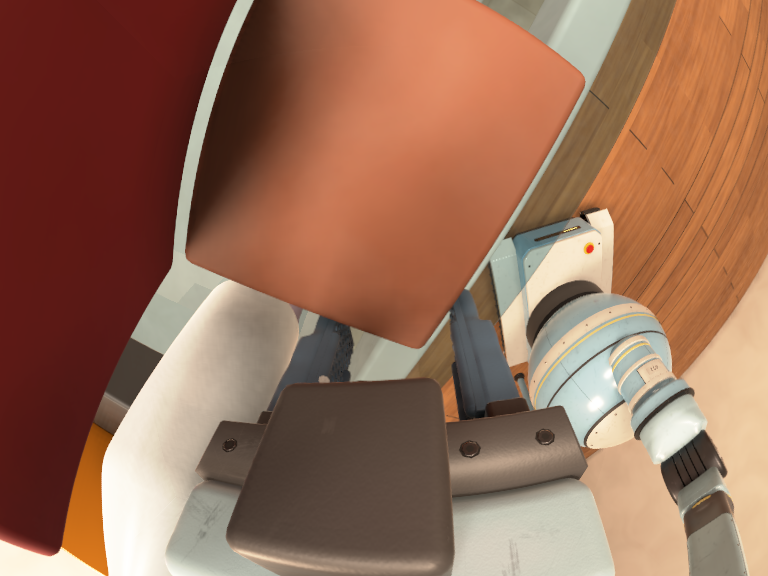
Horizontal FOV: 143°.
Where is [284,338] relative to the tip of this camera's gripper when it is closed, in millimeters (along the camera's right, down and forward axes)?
(-68, 15, 21)

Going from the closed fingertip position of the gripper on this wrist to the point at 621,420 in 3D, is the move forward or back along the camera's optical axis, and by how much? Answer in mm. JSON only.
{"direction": "forward", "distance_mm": 457}

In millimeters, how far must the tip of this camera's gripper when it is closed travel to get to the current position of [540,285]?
1025

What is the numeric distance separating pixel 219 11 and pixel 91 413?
11.5cm

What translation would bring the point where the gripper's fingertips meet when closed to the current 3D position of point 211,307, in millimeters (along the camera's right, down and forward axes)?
(-107, -5, 2)

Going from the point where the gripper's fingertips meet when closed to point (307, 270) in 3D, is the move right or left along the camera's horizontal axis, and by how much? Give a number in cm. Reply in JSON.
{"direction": "left", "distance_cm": 3.8}

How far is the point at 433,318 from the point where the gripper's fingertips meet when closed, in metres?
0.030

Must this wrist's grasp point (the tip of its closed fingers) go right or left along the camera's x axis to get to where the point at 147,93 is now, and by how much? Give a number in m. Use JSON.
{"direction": "left", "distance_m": 0.060}

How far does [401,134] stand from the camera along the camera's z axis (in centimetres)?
9.2

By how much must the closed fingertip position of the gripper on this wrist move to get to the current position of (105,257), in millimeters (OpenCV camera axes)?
(-73, -23, -106)

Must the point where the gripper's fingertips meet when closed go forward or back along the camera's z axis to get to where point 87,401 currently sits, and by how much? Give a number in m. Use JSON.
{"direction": "back", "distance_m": 0.110}

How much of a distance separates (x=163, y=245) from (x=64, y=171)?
69 mm

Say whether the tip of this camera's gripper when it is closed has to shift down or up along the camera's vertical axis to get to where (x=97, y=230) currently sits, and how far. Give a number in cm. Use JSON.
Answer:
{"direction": "up", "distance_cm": 2.8}

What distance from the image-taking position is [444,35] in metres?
0.073

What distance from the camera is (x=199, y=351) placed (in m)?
0.128

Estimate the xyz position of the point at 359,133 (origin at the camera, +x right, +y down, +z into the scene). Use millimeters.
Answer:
(-8, -50, 92)

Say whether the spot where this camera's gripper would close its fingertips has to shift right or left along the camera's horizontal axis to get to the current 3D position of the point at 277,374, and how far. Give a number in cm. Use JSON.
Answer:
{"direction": "left", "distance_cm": 6.7}

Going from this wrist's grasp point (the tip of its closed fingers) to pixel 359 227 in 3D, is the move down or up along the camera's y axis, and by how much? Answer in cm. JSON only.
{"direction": "up", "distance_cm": 3.8}

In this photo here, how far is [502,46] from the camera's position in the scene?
0.241ft

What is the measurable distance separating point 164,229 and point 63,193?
0.063 meters
